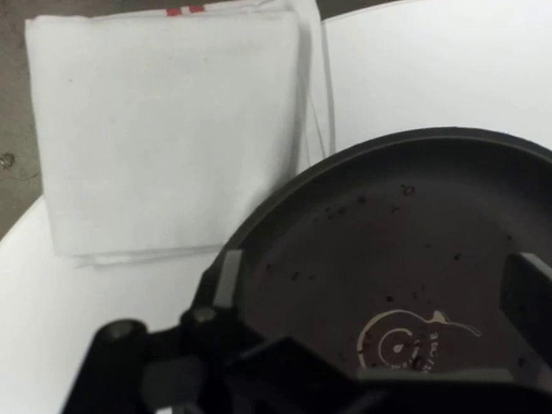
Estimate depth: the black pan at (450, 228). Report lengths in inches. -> 12.5
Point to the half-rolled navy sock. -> not in this picture
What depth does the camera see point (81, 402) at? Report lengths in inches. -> 3.3
